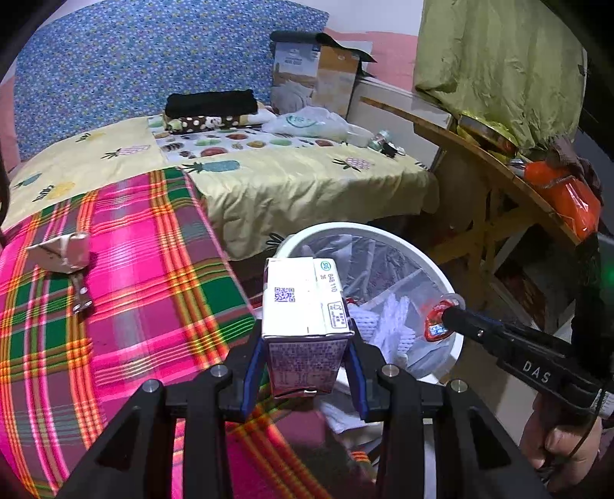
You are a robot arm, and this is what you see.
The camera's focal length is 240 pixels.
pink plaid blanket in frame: yes
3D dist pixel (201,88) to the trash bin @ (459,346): 148.8 cm
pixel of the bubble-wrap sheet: bubble-wrap sheet not found
